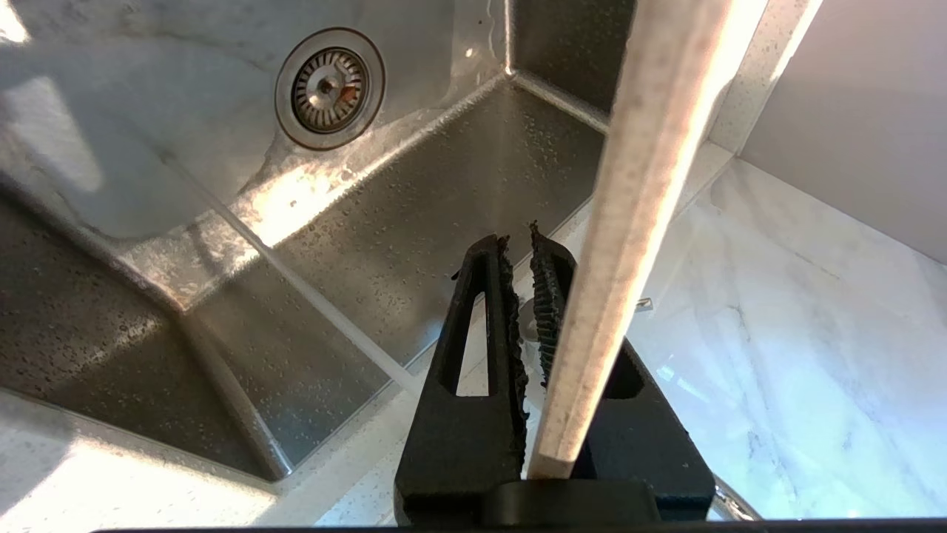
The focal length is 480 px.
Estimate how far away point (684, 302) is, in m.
0.548
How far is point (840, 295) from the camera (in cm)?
54.4
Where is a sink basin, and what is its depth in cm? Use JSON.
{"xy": [163, 337], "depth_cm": 38.2}
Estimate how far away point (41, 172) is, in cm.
32.4
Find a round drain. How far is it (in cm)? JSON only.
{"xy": [330, 82], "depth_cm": 44.6}
